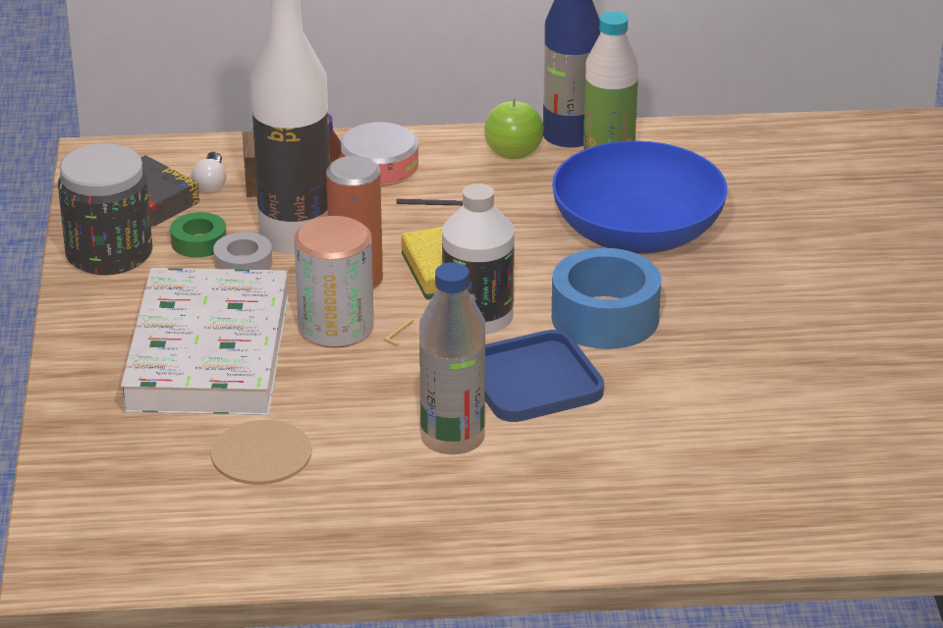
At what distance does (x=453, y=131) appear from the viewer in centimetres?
274.1

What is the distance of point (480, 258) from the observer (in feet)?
7.768

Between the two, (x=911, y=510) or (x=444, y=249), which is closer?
(x=911, y=510)

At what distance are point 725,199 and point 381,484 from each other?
0.531 metres

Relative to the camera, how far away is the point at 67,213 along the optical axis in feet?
8.113

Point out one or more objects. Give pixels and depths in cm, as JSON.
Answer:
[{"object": "can", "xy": [384, 149], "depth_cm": 264.1}]

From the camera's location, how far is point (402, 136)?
2663mm

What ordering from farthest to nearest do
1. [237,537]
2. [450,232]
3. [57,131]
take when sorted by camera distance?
[57,131], [450,232], [237,537]

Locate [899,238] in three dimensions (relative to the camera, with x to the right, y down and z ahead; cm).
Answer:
(44.3, -7.8, 256.2)

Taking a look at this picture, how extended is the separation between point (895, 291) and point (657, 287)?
25.7cm

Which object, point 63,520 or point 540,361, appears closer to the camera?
point 63,520

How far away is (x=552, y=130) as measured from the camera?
271.0cm

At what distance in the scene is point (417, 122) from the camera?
10.196 feet

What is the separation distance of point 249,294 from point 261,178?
0.143 m

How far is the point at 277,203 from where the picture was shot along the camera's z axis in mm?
2504

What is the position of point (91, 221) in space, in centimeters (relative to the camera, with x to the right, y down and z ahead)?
(-37.8, -9.2, 246.1)

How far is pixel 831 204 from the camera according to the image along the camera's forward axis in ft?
8.587

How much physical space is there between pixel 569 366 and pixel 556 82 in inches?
16.80
